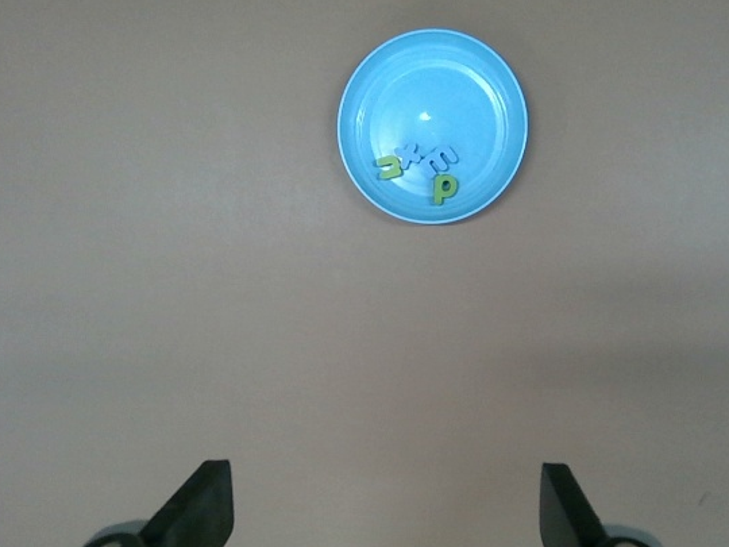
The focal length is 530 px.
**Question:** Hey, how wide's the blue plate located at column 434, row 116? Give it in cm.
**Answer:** Somewhere near 20.0 cm.

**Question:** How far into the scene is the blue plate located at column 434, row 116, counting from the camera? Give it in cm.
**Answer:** Around 56.6 cm.

